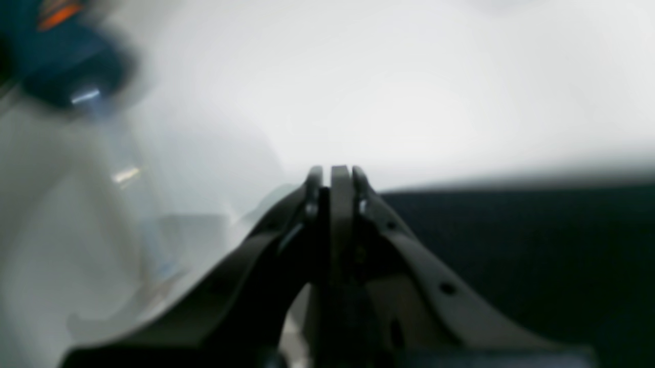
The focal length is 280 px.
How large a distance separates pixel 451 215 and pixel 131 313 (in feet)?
0.633

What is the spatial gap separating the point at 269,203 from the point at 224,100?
0.064 m

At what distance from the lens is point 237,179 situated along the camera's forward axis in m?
0.157

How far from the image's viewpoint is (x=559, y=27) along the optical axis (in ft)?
0.518

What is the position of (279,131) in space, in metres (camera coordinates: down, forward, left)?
(-0.031, 0.158, 0.030)

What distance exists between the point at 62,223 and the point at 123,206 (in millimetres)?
37

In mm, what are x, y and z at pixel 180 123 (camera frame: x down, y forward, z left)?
(-36, 157, 86)

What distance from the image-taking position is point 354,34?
0.521 ft

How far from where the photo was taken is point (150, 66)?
0.158m

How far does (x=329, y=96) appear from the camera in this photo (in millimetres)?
158

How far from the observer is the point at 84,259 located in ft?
0.512

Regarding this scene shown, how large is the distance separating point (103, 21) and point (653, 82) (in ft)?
1.062

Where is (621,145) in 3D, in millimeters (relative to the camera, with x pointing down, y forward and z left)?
(-25, 164, -173)

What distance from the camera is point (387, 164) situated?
0.160 metres

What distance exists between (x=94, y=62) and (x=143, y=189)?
66mm

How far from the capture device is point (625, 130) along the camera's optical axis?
163 mm

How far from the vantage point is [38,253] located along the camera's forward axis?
0.511ft

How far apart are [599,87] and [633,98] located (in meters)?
0.023
